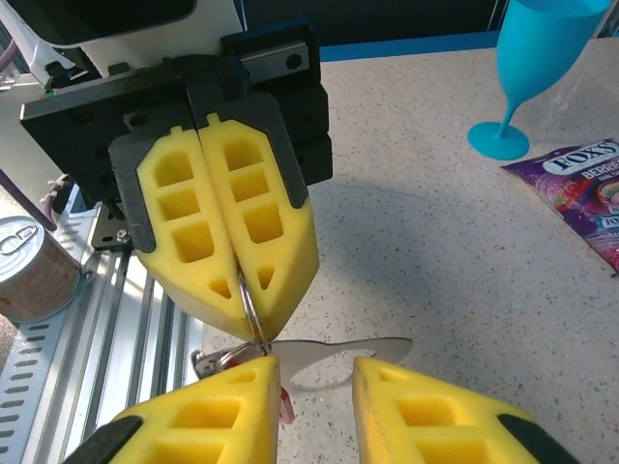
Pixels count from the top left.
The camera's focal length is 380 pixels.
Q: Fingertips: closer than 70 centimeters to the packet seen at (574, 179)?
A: yes
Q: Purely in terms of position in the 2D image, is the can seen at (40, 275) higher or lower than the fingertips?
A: higher
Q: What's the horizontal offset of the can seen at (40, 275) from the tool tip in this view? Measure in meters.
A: left: 0.228 meters
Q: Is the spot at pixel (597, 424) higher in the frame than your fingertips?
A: no
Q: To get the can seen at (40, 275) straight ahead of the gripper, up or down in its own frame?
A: down
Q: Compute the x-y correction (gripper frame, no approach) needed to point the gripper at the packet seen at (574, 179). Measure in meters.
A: right: 0.274 meters, down: 0.049 meters
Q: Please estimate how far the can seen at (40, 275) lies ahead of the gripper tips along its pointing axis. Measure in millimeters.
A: about 197 millimeters
